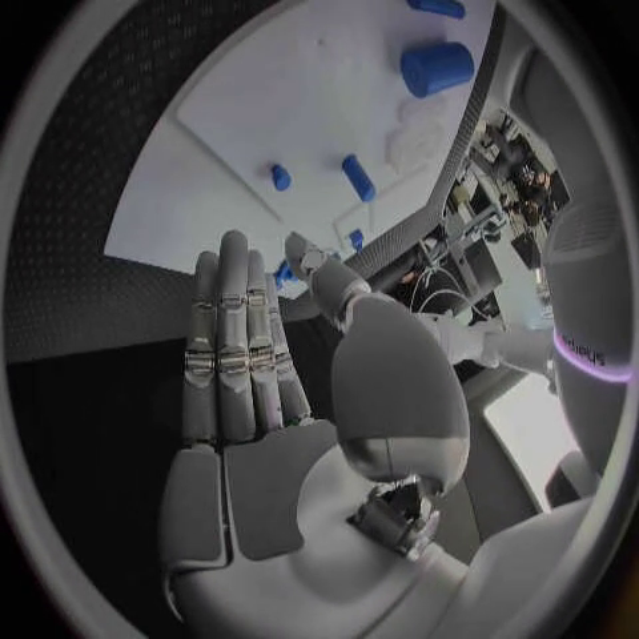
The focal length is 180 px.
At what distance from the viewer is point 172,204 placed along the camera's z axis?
0.100 meters

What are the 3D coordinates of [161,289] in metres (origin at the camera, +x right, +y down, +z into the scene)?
(-0.185, -0.028, 0.169)

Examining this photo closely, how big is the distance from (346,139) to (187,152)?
0.128 metres

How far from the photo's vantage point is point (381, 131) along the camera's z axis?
0.133m

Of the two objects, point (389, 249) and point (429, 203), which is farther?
point (389, 249)

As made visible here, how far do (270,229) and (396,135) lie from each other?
6.44 inches

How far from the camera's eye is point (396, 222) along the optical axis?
360 mm

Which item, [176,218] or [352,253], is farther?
[352,253]

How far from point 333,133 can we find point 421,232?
22.42 inches

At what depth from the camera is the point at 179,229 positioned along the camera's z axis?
121mm

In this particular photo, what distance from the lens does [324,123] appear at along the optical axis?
0.105 metres

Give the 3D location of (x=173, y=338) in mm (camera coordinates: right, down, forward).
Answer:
(-266, 30, 276)

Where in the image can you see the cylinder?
(437, 68)

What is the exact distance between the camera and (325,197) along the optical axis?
18.3 centimetres

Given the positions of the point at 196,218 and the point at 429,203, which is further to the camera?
the point at 429,203

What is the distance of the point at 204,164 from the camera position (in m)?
0.093

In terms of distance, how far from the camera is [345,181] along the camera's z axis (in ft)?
0.571

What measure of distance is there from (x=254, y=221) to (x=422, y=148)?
0.215 metres
